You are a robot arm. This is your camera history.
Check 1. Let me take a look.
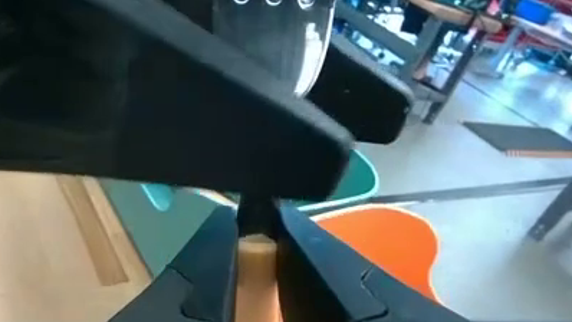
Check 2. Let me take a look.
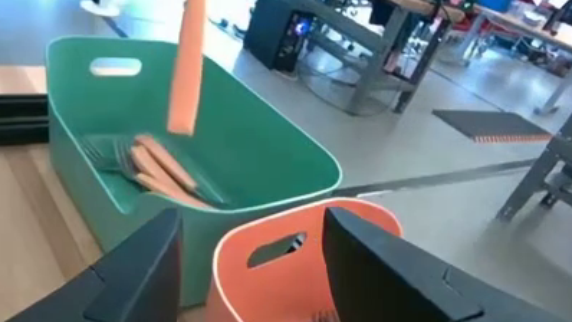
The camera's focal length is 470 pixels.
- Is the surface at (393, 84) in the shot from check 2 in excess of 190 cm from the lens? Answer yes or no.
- yes
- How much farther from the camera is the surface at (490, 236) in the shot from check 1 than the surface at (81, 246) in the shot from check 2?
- 216.2 cm
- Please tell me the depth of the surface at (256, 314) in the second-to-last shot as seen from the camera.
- 9.3 cm
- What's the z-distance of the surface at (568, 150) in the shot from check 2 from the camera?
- 257.8 cm
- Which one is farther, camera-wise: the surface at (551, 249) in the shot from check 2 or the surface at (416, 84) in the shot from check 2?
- the surface at (416, 84) in the shot from check 2
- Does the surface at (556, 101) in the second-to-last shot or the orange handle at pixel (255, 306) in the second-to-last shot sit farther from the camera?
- the surface at (556, 101) in the second-to-last shot
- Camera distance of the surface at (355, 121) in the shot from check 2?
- 323.1 cm
